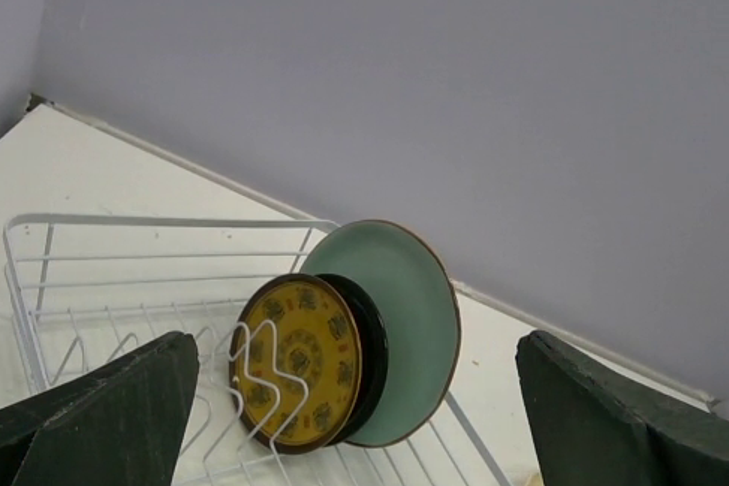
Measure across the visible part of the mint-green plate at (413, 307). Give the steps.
Physical span ≈ 18.5 cm
Edges: (363, 221), (417, 430)
Span in the image = sqrt((417 - 363)^2 + (430 - 221)^2) = 216 px
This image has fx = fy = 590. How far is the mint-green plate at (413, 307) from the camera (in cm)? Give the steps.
Depth = focal length * physical span / span in the image = 590 * 18.5 / 216 = 50.5 cm
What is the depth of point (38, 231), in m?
0.550
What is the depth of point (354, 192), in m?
0.785
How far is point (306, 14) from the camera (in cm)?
63.8
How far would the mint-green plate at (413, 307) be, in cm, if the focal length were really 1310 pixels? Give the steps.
Depth = focal length * physical span / span in the image = 1310 * 18.5 / 216 = 112.2 cm
